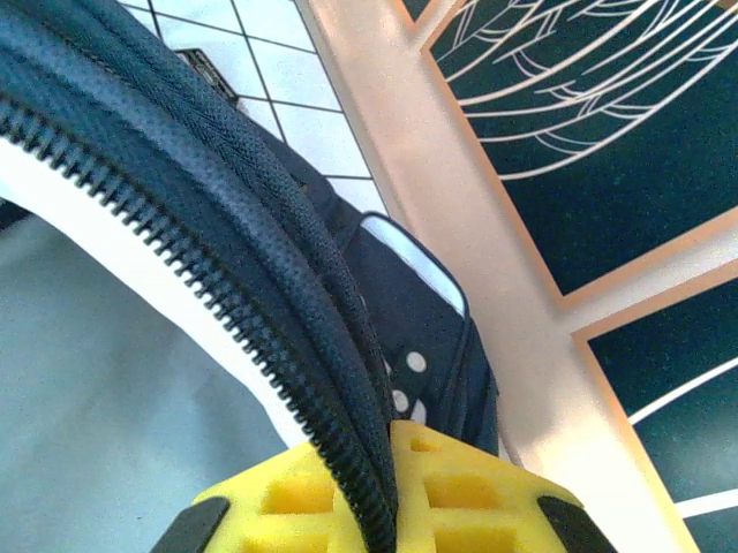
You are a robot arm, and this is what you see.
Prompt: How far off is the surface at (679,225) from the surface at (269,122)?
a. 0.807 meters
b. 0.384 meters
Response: b.

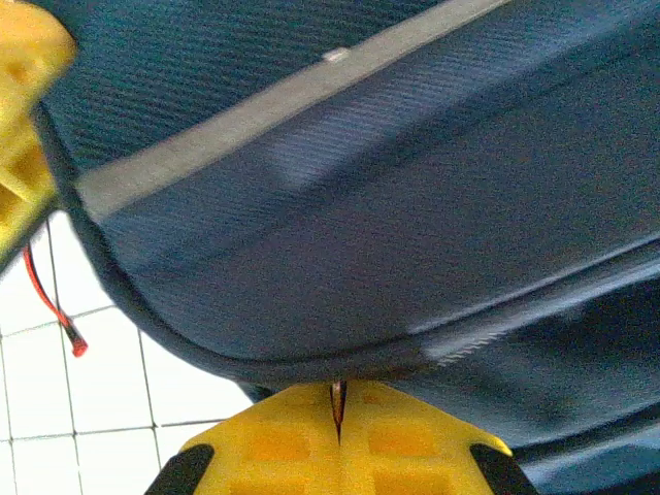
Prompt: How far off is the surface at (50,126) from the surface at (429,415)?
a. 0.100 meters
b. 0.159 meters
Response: a.

